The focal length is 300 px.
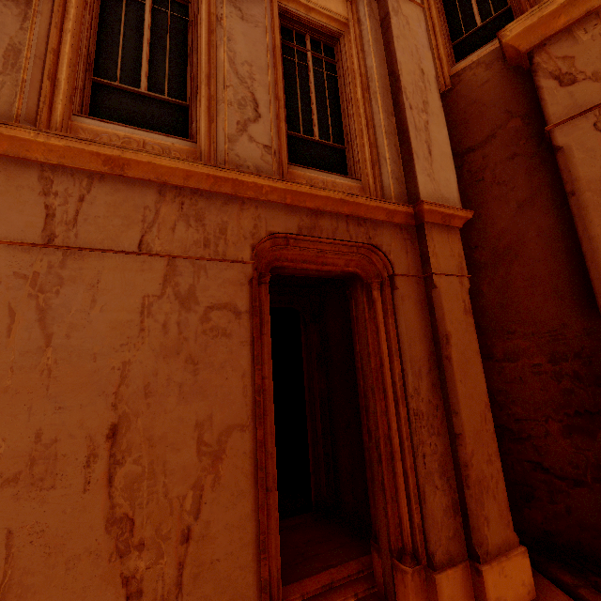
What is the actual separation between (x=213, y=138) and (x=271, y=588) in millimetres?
4409

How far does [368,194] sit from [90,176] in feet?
10.7

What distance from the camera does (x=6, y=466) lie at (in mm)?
2020

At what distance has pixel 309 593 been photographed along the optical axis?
11.2 ft

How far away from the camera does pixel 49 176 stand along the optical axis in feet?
8.21

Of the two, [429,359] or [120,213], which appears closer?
[120,213]

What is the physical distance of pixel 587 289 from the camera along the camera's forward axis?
13.5 ft

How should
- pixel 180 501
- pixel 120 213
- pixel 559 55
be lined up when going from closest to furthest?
pixel 180 501, pixel 120 213, pixel 559 55

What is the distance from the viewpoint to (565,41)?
4.32 meters

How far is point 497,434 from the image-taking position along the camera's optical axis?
4.58 metres

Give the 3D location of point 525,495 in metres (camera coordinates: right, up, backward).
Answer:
(3.20, -2.77, -4.28)

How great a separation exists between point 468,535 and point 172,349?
12.3 feet

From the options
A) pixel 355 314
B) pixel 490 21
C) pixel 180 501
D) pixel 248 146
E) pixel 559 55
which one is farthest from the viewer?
pixel 490 21

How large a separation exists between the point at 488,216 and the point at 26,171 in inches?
235

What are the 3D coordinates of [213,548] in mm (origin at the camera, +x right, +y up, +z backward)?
(-689, -1971, -2385)

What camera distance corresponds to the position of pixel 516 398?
4.47 metres

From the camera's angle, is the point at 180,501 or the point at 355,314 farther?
the point at 355,314

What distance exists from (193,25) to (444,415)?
227 inches

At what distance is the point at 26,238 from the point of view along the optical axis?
2.35 meters

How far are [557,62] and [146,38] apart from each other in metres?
5.63

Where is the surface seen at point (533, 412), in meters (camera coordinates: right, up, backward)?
(3.36, -1.62, -4.33)

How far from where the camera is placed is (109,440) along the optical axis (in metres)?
2.27

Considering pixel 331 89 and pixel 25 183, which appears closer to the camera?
pixel 25 183
